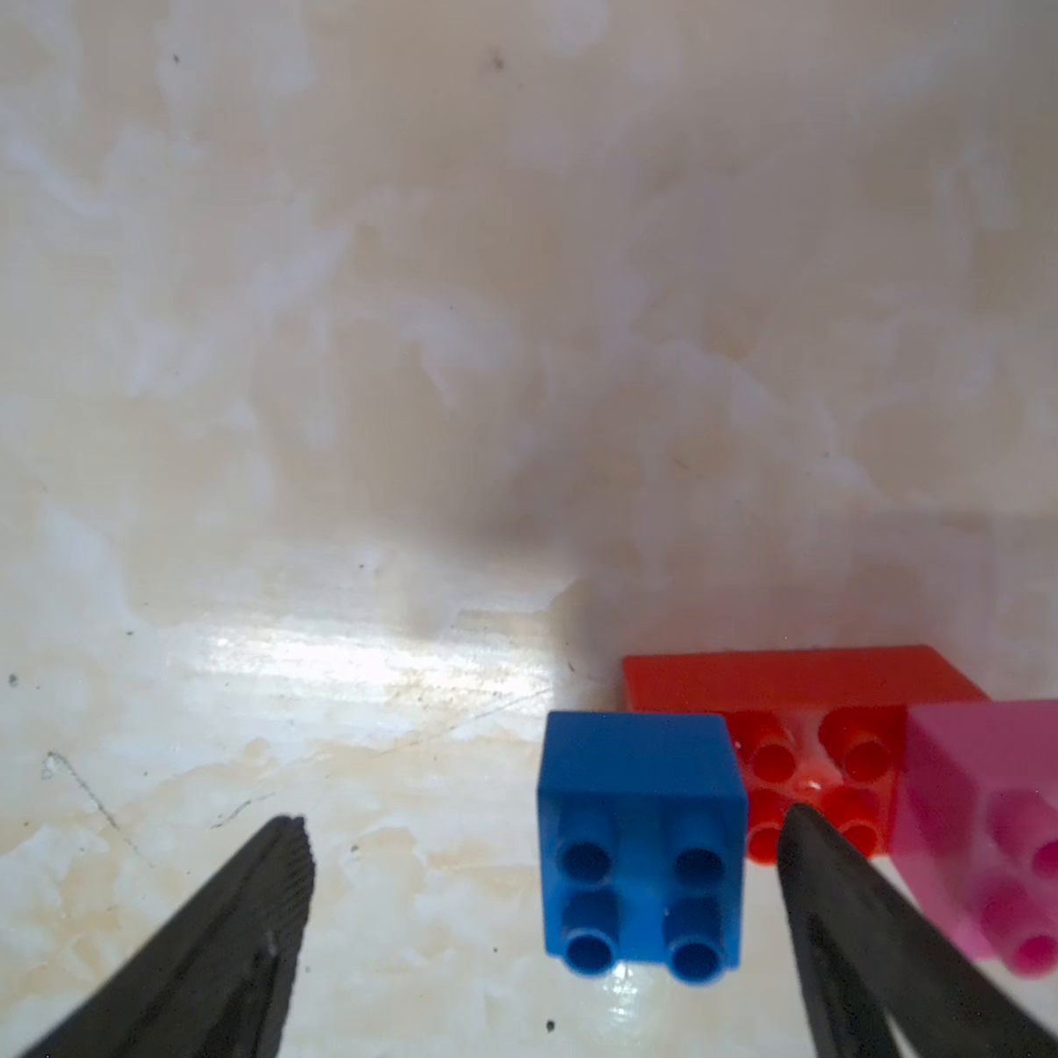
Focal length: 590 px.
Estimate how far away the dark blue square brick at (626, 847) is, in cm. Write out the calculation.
True size ≈ 3.0 cm
Endpoints: (540, 846), (743, 849)
Size in the image = sqrt((743 - 540)^2 + (849 - 846)^2) = 203 px
Depth = focal length * true size / size in the image = 590 * 3.0 / 203 = 8.7 cm
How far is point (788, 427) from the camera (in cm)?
11.5
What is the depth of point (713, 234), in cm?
10.6
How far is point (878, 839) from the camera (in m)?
0.110
